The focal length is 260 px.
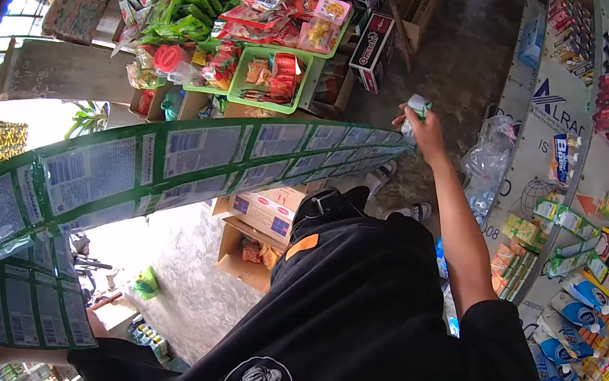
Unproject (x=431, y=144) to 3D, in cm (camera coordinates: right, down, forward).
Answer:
(24.3, -9.2, 44.5)

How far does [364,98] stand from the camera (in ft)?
4.508

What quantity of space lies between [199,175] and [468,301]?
396 millimetres

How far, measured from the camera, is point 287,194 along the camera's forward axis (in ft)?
4.216

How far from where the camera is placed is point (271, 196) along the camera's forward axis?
1.319 metres

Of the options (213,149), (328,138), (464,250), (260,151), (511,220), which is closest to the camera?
(213,149)

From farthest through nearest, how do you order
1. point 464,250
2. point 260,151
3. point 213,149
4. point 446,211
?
1. point 446,211
2. point 464,250
3. point 260,151
4. point 213,149

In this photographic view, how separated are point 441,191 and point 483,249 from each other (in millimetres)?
141

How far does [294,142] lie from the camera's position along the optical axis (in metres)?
0.276

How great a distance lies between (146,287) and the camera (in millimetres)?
2134

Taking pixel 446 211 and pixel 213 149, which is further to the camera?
pixel 446 211

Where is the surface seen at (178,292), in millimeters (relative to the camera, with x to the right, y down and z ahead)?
(-1308, 968, 2189)

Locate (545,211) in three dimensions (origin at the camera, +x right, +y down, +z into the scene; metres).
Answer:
(0.553, 0.039, 0.394)

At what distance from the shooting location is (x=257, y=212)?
4.430 feet

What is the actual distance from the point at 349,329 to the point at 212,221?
5.987ft

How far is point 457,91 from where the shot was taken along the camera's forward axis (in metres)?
1.198

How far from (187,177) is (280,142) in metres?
0.102

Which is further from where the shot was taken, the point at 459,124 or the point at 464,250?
the point at 459,124

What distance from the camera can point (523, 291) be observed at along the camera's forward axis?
38.1 centimetres

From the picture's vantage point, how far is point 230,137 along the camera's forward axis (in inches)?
7.73

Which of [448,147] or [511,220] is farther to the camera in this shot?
[448,147]

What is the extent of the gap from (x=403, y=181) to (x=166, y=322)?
2.743 metres

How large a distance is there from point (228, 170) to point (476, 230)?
1.349 feet
